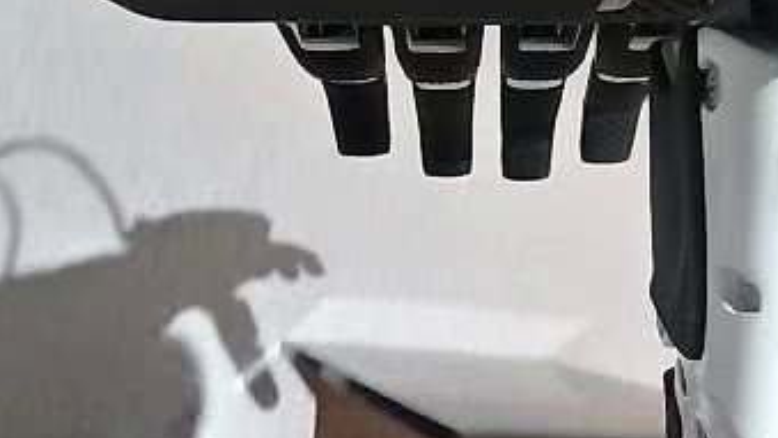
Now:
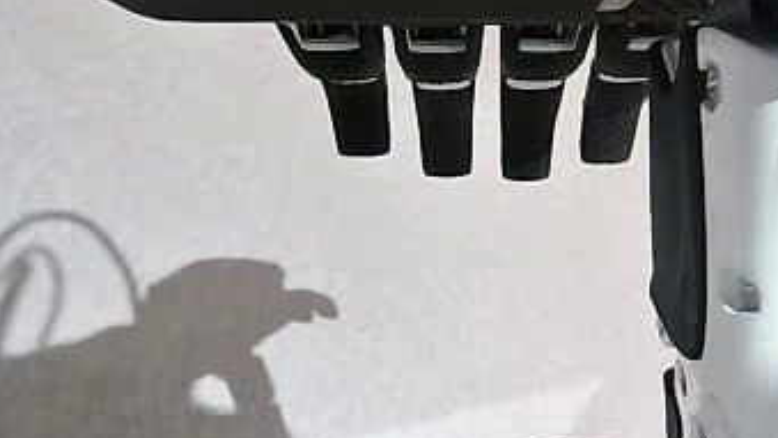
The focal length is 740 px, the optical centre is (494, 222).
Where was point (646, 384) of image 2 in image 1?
[629, 329]
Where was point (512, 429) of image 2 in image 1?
[500, 328]
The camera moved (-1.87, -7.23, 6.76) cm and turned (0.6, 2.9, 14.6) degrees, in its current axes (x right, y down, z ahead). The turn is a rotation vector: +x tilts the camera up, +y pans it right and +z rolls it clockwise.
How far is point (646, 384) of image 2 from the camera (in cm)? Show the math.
In image 1: (629, 329)
Lens distortion: small
Corrected for the turn = (629, 329) rotated by (-0.6, -2.9, -14.6) degrees = (615, 303)
Shift in y = 303 − 384 = -81 px
Pixels from centre = 303 − 222 = 81 px
Depth = (focal length × move down − pixels from centre × move ahead) ÷ shift = (740 × (-7.23) − 81 × 6.76) ÷ (-81) = (-5350.2 − 547.56) ÷ (-81) = -5897.76 ÷ (-81) = 72.8 cm
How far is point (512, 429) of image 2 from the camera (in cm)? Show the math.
In image 1: (500, 328)
Lens distortion: small
Corrected for the turn = (500, 328) rotated by (-0.6, -2.9, -14.6) degrees = (490, 336)
Shift in y = 336 − 429 = -93 px
Pixels from centre = 336 − 222 = 114 px
Depth = (focal length × move down − pixels from centre × move ahead) ÷ shift = (740 × (-7.23) − 114 × 6.76) ÷ (-93) = (-5350.2 − 770.64) ÷ (-93) = -6120.84 ÷ (-93) = 65.8 cm
